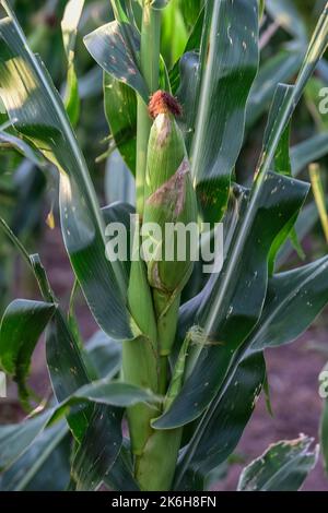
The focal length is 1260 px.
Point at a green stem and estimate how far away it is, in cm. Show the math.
Position in the image: (153, 85)
Edges: (138, 212), (153, 9)
Apparent size = sqrt((153 - 138)^2 + (212 - 9)^2) = 204 px
Actual size: about 22.4 cm
Distance = focal length * actual size / apparent size = 1260 * 22.4 / 204 = 138.4 cm
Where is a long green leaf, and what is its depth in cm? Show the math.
Position in the image: (235, 297)
Edges: (176, 426), (285, 177)
Apparent size = sqrt((285 - 176)^2 + (426 - 177)^2) = 272 px
Actual size: about 30.3 cm
Distance = focal length * actual size / apparent size = 1260 * 30.3 / 272 = 140.4 cm
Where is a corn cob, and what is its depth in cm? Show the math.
Position in the image: (165, 211)
Edges: (165, 93), (167, 353)
Apparent size = sqrt((167 - 165)^2 + (353 - 93)^2) = 260 px
Actual size: about 27.2 cm
Distance = focal length * actual size / apparent size = 1260 * 27.2 / 260 = 131.8 cm
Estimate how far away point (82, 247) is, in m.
1.374
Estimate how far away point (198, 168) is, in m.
1.402
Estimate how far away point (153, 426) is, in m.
1.377
